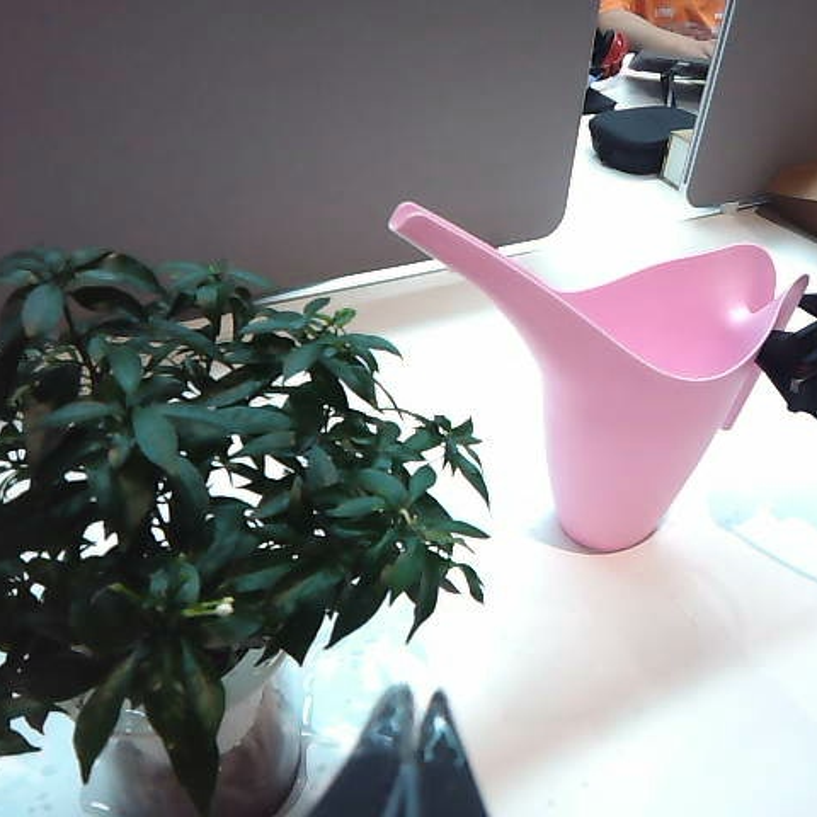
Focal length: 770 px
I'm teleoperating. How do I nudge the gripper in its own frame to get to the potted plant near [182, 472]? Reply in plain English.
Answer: Measured from the fingertips in the gripper's own frame, the potted plant near [182, 472] lies 0.075 metres left, 0.036 metres down and 0.109 metres forward.
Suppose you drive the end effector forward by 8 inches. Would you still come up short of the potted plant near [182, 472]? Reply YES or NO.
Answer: NO.
